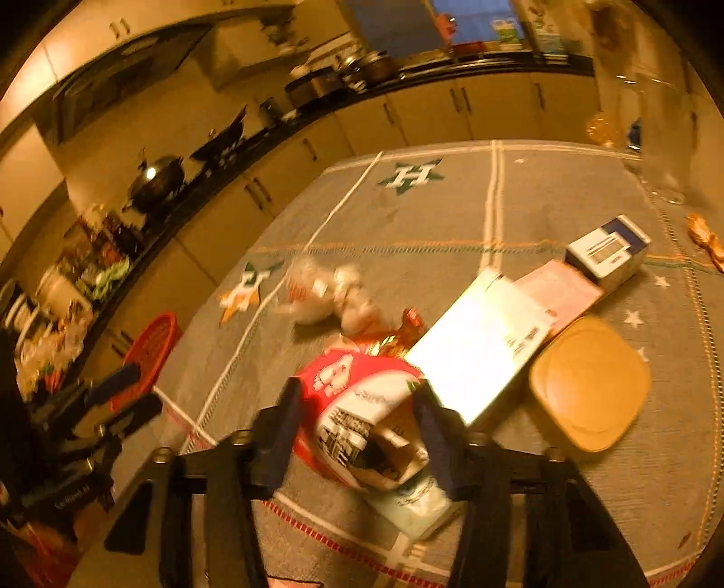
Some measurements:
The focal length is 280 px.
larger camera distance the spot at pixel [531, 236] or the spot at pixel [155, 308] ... The spot at pixel [155, 308].
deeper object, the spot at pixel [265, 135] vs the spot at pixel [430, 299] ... The spot at pixel [265, 135].
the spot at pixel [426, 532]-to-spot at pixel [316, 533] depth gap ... 28 mm.
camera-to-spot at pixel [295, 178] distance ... 1171 mm.
